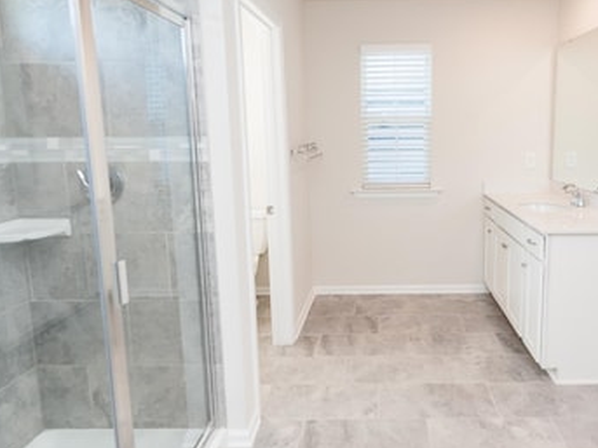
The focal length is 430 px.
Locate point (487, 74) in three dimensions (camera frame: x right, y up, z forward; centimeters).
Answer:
(161, 128, 328)

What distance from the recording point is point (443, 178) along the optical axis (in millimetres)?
3555

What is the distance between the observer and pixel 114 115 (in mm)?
1896

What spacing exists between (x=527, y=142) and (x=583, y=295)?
1.62 meters

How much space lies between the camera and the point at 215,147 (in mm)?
1961

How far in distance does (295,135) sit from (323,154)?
53 centimetres

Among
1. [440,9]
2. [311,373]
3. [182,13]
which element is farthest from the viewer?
[440,9]

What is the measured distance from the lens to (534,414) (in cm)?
213

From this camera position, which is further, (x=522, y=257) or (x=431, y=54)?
(x=431, y=54)

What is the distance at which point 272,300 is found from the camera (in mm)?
3141

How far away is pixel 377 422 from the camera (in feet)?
7.37

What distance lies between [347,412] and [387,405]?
0.22 m

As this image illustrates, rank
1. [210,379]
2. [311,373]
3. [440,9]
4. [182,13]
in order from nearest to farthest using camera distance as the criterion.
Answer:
[182,13], [210,379], [311,373], [440,9]

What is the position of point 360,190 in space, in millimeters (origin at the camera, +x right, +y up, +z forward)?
(570, 301, 3717)

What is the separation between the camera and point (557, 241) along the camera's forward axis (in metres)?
2.19

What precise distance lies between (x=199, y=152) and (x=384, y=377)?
1.71m

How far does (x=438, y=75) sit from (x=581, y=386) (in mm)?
2507

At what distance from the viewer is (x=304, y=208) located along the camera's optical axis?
3596 mm

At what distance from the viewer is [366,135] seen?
3.61 m

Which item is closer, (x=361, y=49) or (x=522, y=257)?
(x=522, y=257)

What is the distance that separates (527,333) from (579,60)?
2001mm

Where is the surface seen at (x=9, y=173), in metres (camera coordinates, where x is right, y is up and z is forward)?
(-1.23, 0.24, 2.15)

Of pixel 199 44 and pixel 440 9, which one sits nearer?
pixel 199 44
